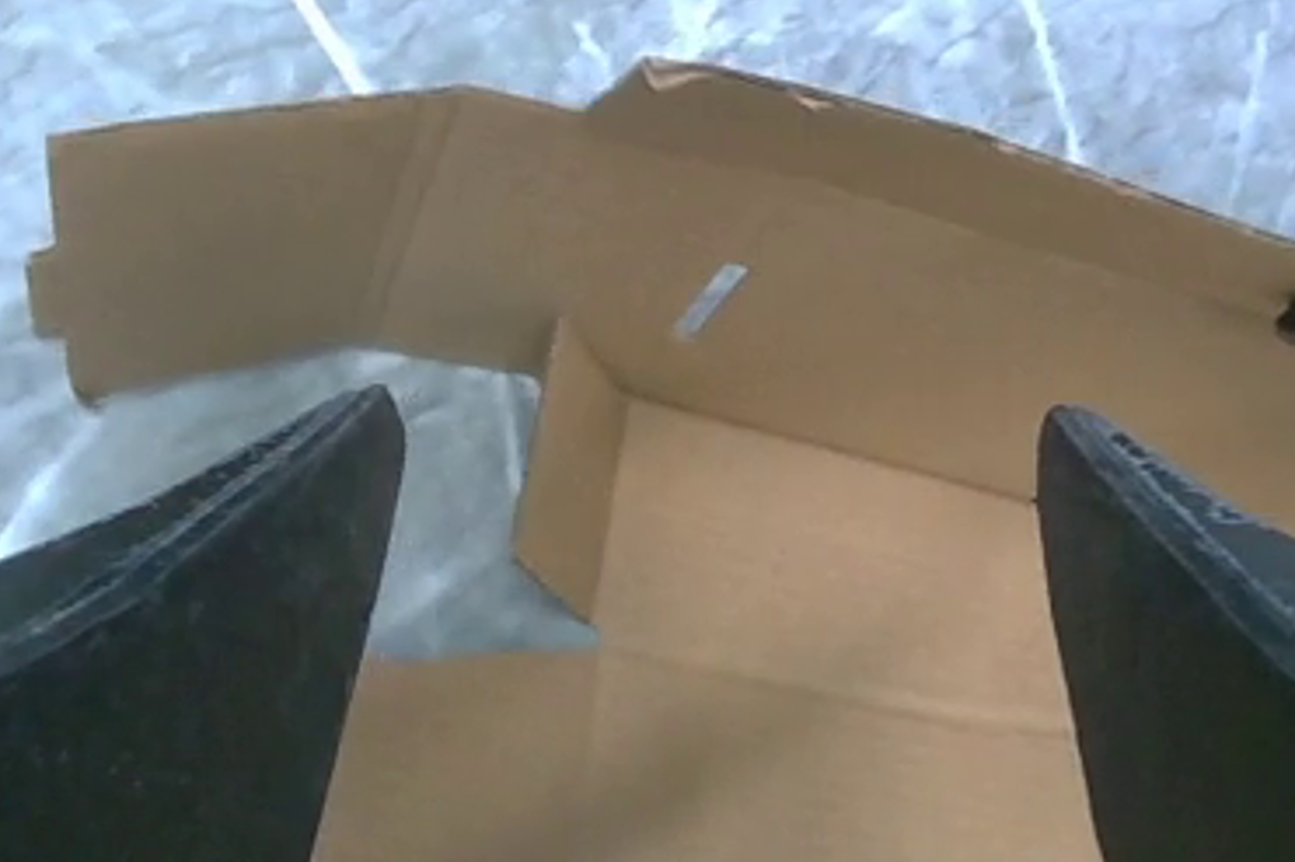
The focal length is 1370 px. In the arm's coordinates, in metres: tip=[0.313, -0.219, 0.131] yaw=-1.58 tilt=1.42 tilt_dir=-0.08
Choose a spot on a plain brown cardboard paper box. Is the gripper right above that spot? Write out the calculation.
Plain brown cardboard paper box: pixel (759, 846)
Where the gripper would land: (487, 667)
Gap right in the picture ~ 0.053 m
Gap up in the picture ~ -0.027 m
Picture right, in the arm's axes = (cos(yaw), sin(yaw)) = (cos(-1.58), sin(-1.58)) = (-0.009, -1.000)
Picture up, in the arm's axes = (-sin(yaw), cos(yaw)) = (1.000, -0.009)
Move = gap right * picture right + gap up * picture up = 0.053 * (-0.009, -1.000) + (-0.027) * (1.000, -0.009) = (-0.027, -0.053) m
Goal = tip + move = (0.313, -0.219) + (-0.027, -0.053) = (0.286, -0.272) m
Distance to move = sqrt((-0.027)**2 + (-0.053)**2) = 0.059 m
Lined up (within 0.02 m)? 0.059 >= 0.02, so no
